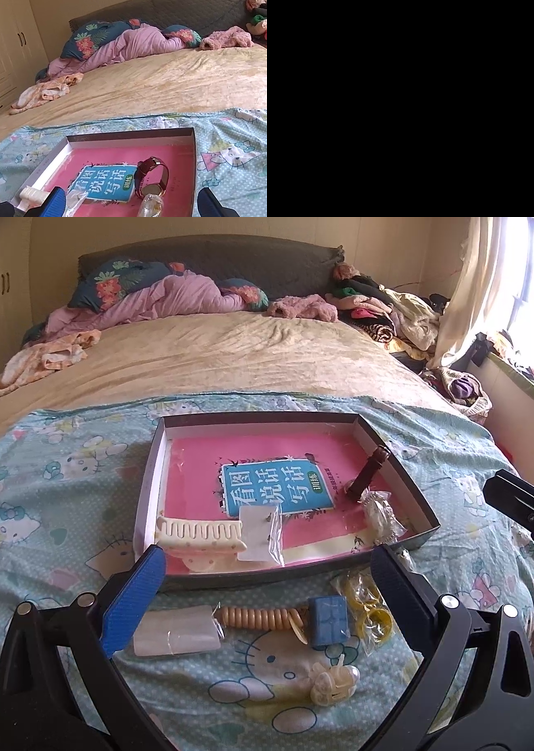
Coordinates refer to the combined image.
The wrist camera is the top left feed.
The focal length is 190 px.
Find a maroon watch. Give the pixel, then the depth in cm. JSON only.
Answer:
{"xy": [153, 176], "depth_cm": 29.7}

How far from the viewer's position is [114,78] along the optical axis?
1055mm

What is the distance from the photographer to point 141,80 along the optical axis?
0.88 meters

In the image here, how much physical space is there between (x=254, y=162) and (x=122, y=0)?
2.37 metres

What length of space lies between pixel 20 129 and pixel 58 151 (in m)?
0.36

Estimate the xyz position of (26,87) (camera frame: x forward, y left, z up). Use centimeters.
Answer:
(242.7, 155.2, 35.2)

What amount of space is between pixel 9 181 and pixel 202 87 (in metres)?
0.67

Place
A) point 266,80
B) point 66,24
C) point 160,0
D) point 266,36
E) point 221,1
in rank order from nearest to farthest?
point 266,80
point 266,36
point 221,1
point 160,0
point 66,24

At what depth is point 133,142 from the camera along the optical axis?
391 mm

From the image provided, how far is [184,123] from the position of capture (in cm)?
43.6

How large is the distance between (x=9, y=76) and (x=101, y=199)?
2.58m

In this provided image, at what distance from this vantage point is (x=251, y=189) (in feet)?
0.71

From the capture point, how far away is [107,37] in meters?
1.49

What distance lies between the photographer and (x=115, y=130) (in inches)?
19.08

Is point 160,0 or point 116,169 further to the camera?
point 160,0

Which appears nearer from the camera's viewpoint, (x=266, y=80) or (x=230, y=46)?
(x=266, y=80)

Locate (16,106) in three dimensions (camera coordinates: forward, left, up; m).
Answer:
(1.121, 0.798, 0.043)

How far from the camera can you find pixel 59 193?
3.99 inches
